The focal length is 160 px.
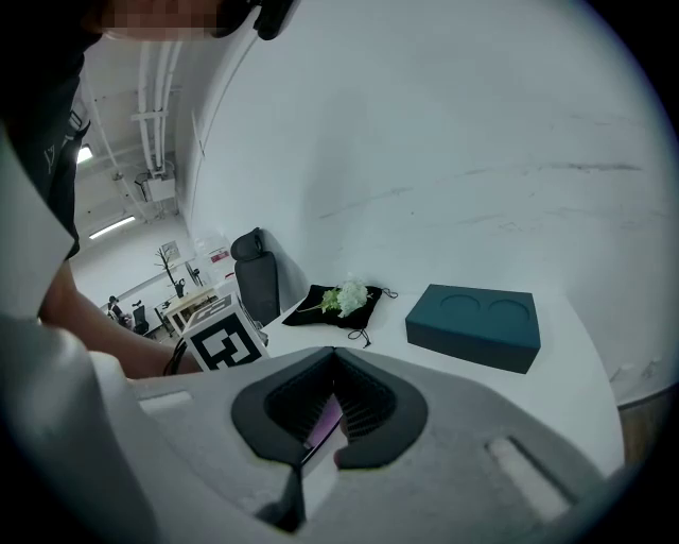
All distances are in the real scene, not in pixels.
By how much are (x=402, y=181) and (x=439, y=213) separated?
12.5cm

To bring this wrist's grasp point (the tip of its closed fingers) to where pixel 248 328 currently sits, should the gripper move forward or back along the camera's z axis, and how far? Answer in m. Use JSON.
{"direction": "forward", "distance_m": 0.038}

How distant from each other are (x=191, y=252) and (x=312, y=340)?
5237mm

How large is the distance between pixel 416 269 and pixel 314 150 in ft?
1.689

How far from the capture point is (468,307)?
261mm

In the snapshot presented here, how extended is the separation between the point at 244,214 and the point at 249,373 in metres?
1.131

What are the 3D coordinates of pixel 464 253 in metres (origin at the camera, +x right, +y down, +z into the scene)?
(0.328, -0.041, 0.348)

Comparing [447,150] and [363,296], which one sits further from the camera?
[363,296]

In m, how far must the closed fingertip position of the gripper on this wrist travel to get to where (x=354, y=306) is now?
0.352

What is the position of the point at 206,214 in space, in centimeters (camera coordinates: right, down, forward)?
(-159.3, -67.6, 159.5)

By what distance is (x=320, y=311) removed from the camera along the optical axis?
1.765 ft

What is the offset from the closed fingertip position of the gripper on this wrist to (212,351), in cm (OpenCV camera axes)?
(-11.3, 2.6, 1.6)

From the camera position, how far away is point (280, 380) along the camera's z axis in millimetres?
63

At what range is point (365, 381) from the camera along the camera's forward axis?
0.071 m

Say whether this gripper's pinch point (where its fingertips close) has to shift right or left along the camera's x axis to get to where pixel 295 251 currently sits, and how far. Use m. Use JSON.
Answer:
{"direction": "left", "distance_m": 0.194}

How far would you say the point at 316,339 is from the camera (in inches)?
16.90

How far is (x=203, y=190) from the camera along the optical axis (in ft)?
4.608

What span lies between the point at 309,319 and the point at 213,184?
4.916ft

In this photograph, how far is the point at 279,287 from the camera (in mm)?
1036

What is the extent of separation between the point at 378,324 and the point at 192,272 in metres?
4.838

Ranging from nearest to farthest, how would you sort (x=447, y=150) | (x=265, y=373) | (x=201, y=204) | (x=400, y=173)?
1. (x=265, y=373)
2. (x=447, y=150)
3. (x=400, y=173)
4. (x=201, y=204)

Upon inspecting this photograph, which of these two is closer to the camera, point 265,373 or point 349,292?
point 265,373

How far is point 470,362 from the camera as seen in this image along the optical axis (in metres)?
0.217

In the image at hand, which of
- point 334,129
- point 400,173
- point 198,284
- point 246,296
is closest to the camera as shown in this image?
point 400,173

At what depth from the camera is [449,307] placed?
0.284 m

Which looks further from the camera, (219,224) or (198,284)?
(198,284)

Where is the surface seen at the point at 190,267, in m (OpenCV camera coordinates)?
(-3.807, -0.053, 3.339)
